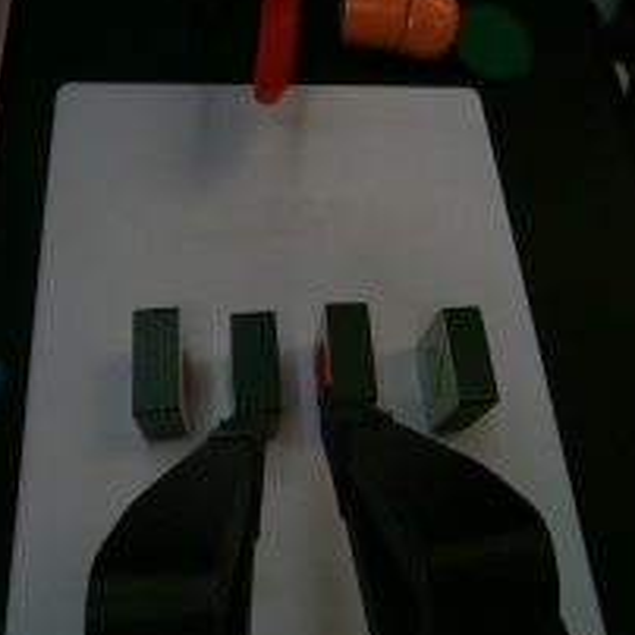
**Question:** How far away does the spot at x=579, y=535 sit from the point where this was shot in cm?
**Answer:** Around 23.8 centimeters.

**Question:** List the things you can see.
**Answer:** Gripper fingers, pale board, four dark green blocks, red, orange and green objects

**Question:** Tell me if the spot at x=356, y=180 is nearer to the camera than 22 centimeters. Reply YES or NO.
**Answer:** NO.

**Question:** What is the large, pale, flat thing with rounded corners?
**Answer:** It looks like a white board, possibly a cutting board.

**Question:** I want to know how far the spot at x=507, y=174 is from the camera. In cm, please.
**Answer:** About 30.3 centimeters.

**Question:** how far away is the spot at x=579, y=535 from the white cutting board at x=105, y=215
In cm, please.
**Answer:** It's about 26.8 centimeters.

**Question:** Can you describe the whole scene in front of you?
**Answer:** My two dark gripper fingers reach over a pale board with rounded corners, lying on a dark surface. Four dark green blocks stand in a row on the board, some with coloured marks on their sides. Red, orange and green objects sit at the far edge of the view, and the lighting is dim.

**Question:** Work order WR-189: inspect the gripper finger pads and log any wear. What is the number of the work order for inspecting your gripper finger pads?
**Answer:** The work order number is WR-189.

